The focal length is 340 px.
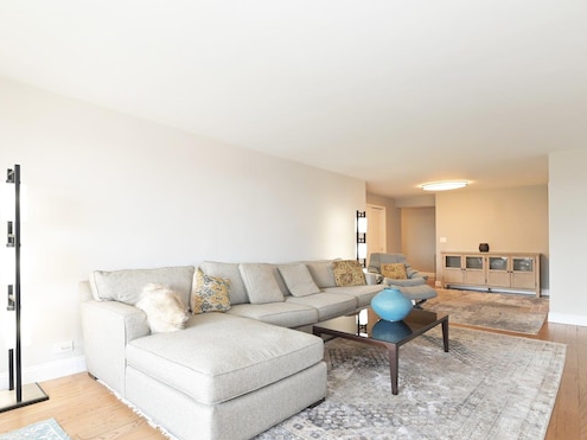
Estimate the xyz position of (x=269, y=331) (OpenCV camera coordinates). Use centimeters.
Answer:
(-16, 78, 232)

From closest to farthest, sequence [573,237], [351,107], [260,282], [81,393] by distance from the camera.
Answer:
[81,393], [351,107], [260,282], [573,237]

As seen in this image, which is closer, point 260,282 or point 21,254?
point 21,254

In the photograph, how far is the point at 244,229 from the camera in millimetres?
4360

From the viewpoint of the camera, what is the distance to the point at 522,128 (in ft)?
11.6

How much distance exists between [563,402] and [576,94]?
7.88 ft

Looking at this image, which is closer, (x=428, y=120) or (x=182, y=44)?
(x=182, y=44)

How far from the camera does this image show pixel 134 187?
3.36 meters

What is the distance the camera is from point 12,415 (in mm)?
2234

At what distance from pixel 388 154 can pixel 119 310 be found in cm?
375

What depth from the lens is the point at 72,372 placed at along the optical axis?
2882mm

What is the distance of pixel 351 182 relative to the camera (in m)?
6.35

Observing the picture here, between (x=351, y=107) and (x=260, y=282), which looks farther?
(x=260, y=282)

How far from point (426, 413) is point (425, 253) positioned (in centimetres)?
823

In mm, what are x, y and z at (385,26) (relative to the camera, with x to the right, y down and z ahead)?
(526, -1088, 1907)

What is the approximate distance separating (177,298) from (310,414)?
50.4 inches

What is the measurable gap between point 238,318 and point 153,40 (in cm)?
205

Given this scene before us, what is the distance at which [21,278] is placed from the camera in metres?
2.52

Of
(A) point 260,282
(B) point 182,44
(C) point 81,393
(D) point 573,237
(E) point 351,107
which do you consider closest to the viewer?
(B) point 182,44

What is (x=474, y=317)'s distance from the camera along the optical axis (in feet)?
15.7

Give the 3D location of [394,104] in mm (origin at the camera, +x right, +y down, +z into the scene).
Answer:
(903, -1020, 2983)

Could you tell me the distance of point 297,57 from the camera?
2.26 meters

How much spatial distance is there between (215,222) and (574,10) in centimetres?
351
